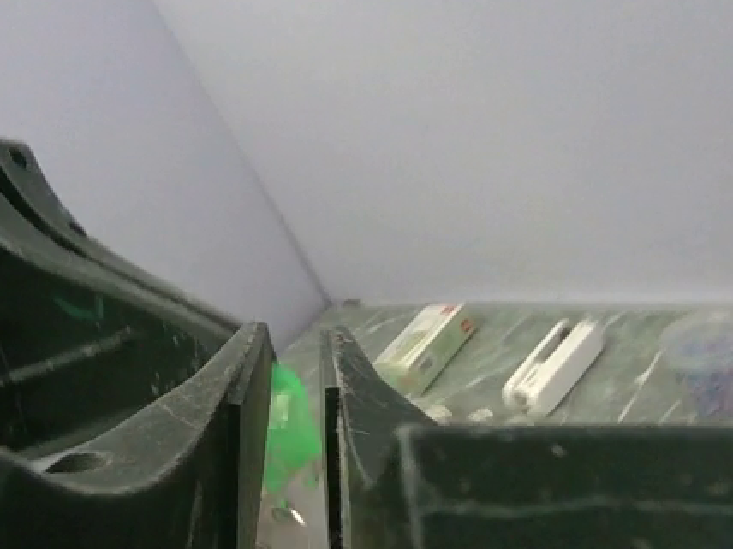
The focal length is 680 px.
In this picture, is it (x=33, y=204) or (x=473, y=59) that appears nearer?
(x=33, y=204)

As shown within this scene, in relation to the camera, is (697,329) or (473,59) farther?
(473,59)

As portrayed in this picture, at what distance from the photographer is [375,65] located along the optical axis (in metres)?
0.70

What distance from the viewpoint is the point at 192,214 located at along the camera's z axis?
876mm

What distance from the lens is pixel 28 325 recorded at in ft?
0.62

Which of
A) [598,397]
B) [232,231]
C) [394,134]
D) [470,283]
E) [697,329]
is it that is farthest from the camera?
[232,231]

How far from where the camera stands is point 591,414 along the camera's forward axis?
21.82 inches

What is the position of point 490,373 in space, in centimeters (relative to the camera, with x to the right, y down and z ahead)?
(12.0, 9.6, 66.7)

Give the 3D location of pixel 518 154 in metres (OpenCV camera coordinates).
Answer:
(0.147, -0.117, 0.665)

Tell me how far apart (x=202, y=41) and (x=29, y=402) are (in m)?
0.75

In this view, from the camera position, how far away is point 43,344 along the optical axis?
18.8 centimetres

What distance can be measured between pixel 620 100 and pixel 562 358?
223 millimetres

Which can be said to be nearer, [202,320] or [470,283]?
[202,320]

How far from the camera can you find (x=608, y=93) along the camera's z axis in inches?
22.57

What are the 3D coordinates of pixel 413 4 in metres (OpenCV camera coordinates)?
(0.044, -0.255, 0.632)

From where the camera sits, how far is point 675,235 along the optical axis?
0.61m

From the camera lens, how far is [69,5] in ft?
2.54

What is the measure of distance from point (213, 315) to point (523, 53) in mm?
490

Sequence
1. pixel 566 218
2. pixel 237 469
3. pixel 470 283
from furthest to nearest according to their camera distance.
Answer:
pixel 470 283, pixel 566 218, pixel 237 469

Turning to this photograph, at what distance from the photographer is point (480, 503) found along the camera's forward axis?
0.106 ft

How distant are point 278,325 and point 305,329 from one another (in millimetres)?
48

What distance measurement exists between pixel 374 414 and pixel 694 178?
561mm

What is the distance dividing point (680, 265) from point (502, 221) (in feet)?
0.58
